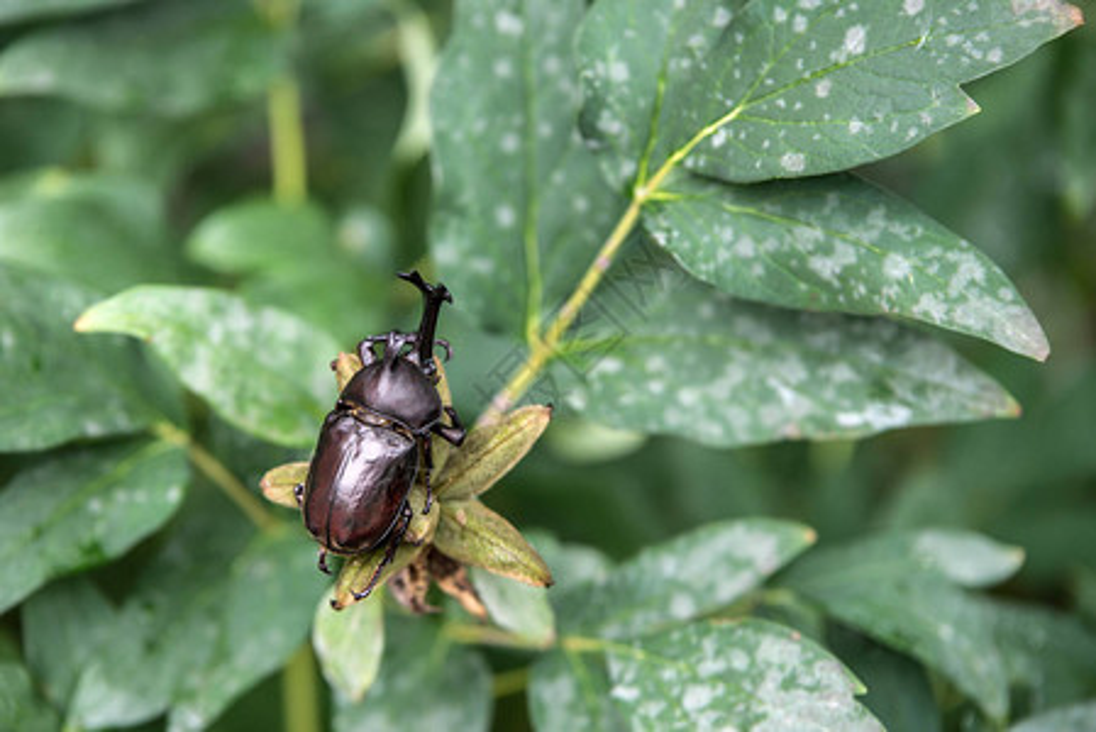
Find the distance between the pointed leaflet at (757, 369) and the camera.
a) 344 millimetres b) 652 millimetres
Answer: a) 344 millimetres
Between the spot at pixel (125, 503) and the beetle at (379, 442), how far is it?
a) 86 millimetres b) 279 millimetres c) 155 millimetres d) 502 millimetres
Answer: a) 86 millimetres
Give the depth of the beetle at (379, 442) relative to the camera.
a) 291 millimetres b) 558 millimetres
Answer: a) 291 millimetres
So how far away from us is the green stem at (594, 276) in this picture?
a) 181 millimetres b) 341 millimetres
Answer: b) 341 millimetres
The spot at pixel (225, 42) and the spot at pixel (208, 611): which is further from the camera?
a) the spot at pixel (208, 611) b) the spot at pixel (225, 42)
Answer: b) the spot at pixel (225, 42)
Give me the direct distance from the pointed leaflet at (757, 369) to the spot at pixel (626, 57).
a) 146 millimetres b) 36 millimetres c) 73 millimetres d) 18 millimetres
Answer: c) 73 millimetres
